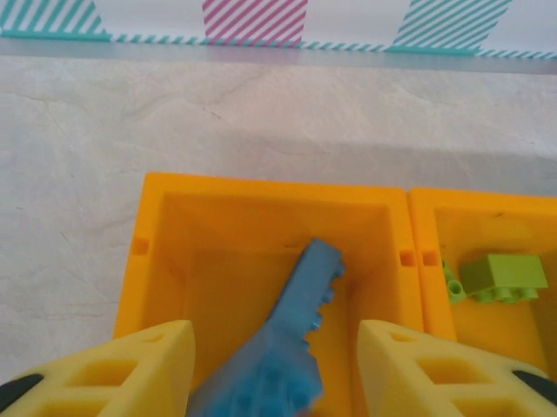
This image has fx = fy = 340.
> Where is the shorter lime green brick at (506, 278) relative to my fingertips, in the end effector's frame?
It's 128 millimeters right, 44 millimeters down and 84 millimeters forward.
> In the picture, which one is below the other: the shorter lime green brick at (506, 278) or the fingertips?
In the picture, the fingertips are below the shorter lime green brick at (506, 278).
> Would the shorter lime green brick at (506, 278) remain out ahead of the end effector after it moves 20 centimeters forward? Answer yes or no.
no
